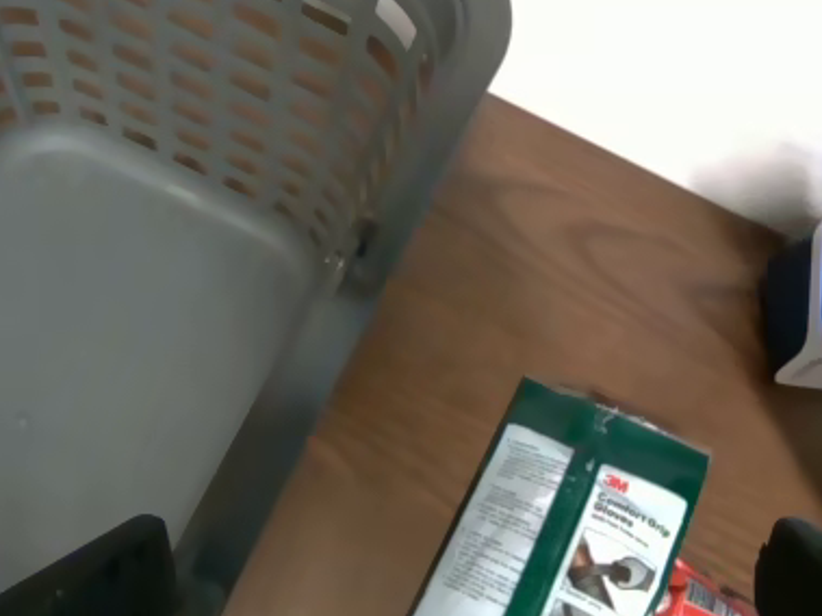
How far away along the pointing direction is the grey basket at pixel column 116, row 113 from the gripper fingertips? roughly 37.2 cm
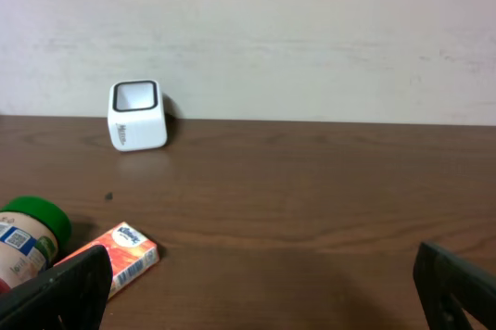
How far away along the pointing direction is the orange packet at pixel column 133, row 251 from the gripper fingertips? roughly 14.5 cm
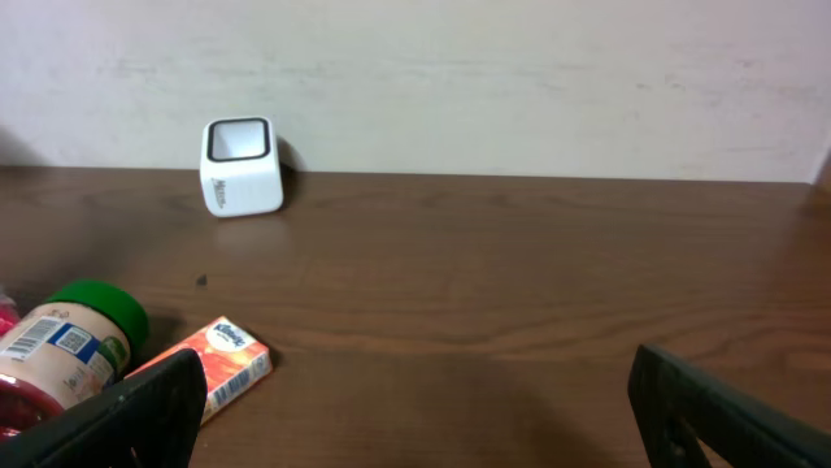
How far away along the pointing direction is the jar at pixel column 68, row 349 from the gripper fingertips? roughly 11.7 cm
